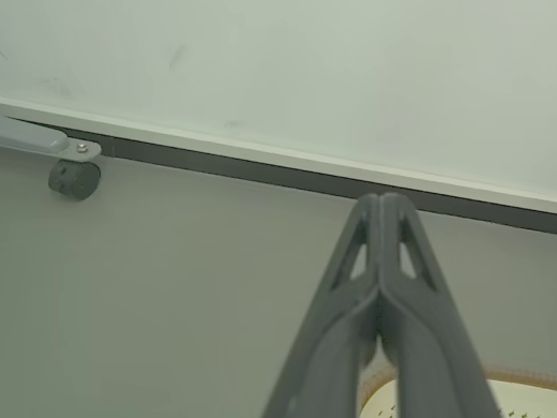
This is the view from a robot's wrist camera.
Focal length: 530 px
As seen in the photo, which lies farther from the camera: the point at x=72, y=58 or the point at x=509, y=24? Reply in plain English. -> the point at x=72, y=58
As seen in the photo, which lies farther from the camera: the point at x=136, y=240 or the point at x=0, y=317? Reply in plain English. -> the point at x=136, y=240
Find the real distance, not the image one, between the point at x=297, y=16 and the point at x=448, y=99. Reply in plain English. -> Just about 23.0 cm.
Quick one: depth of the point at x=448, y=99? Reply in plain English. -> Roughly 68.1 cm from the viewpoint.
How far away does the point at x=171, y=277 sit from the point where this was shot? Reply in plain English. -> 69.3 cm, roughly.
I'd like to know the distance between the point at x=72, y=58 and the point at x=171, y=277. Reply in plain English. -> The distance is about 33.6 cm.
